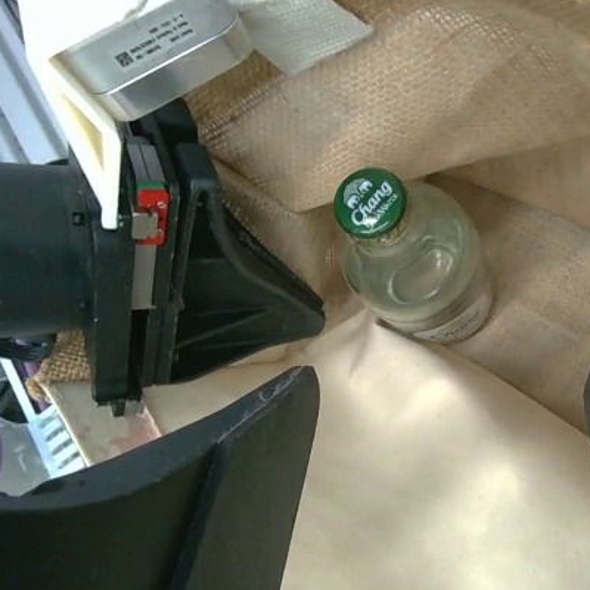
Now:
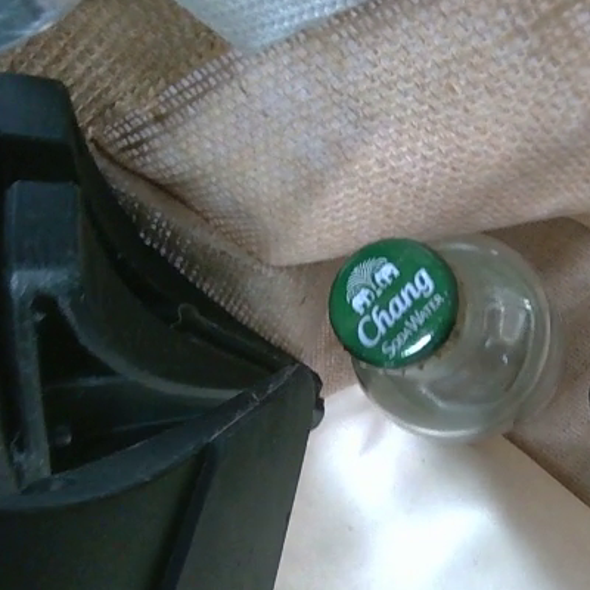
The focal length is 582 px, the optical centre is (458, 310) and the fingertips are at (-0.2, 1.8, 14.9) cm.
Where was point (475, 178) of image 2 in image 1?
[413, 137]
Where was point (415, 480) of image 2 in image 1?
[398, 379]
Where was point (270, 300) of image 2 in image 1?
[293, 237]
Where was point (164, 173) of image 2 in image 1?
[233, 152]
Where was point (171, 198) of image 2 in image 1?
[234, 171]
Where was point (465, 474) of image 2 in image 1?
[438, 378]
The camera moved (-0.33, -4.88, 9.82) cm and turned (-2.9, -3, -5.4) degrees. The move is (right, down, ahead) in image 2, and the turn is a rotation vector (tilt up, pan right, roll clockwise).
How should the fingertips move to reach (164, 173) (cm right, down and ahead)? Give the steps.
In image 1: (233, 152)
Lens distortion: small
Corrected for the turn = (233, 152) rotated by (2.9, 3, 5.4) degrees = (281, 104)
Parallax in x = 281 - 164 = 117 px
Pixels from centre = 281 - 458 = -177 px
Depth = (focal length * move right - pixels from centre * move ahead) / parallax = (582 * (-0.33) - (-177) * 9.82) / 117 = (-192.06 - (-1738.14)) / 117 = 1546.08 / 117 = 13.2 cm
Right of the camera = (x - centre x) * depth / focal length = (164 - 458) * 13.2 / 582 = -6.7 cm
Down from the camera = (y - centre y) * depth / focal length = (173 - 310) * 13.2 / 582 = -3.1 cm
From the fingertips = (right, down, depth) - fingertips = (-6.7, -3.1, 13.2) - (-0.2, 1.8, 14.9) = (-6.5, -4.9, -1.7) cm
Between the fingers? no
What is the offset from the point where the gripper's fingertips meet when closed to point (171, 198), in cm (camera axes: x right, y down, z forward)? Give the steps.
In image 1: (234, 171)
Lens distortion: small
Corrected for the turn = (234, 171) rotated by (2.9, 3, 5.4) degrees = (281, 123)
Parallax in x = 281 - 171 = 110 px
Pixels from centre = 281 - 458 = -177 px
Depth = (focal length * move right - pixels from centre * move ahead) / parallax = (582 * (-0.33) - (-177) * 9.82) / 110 = (-192.06 - (-1738.14)) / 110 = 1546.08 / 110 = 14.1 cm
Right of the camera = (x - centre x) * depth / focal length = (171 - 458) * 14.1 / 582 = -7.0 cm
Down from the camera = (y - centre y) * depth / focal length = (198 - 310) * 14.1 / 582 = -2.7 cm
From the fingertips = (right, down, depth) - fingertips = (-7.0, -2.7, 14.1) - (-0.2, 1.8, 14.9) = (-6.8, -4.5, -0.8) cm
Between the fingers? no
